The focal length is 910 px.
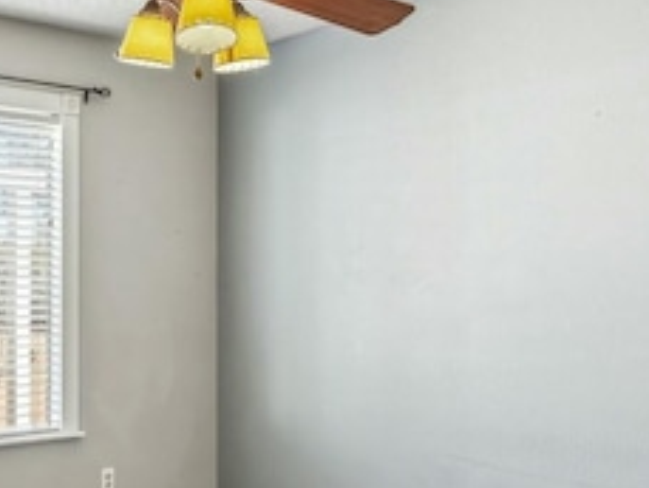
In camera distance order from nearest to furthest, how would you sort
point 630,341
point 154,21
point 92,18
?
point 154,21 < point 630,341 < point 92,18

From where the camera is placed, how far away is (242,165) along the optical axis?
440 centimetres

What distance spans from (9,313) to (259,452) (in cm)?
136

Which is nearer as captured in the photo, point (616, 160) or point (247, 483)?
point (616, 160)

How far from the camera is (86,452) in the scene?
3.90 metres

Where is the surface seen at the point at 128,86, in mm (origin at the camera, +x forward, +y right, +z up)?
(4134, -904, 723)

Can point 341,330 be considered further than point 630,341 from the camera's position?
Yes

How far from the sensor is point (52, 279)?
381cm

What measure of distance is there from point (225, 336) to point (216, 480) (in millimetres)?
722

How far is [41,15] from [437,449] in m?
2.36

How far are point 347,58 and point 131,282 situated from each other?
135cm

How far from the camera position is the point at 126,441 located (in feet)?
13.3

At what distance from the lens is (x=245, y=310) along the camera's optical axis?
4.37 metres

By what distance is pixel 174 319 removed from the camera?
428 centimetres

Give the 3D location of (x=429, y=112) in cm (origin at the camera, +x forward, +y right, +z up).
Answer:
(373, 37, 50)

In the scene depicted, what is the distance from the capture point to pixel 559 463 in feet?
10.9

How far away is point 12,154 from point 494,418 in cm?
216

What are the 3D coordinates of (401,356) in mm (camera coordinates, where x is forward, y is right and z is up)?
(3789, 279, -452)

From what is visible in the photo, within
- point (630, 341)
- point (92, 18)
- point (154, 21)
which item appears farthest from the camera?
point (92, 18)

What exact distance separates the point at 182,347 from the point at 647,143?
2163 mm

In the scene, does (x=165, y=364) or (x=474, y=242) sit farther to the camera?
(x=165, y=364)

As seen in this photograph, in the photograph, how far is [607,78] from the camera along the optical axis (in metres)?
3.28

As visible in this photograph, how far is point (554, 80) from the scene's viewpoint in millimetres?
3411
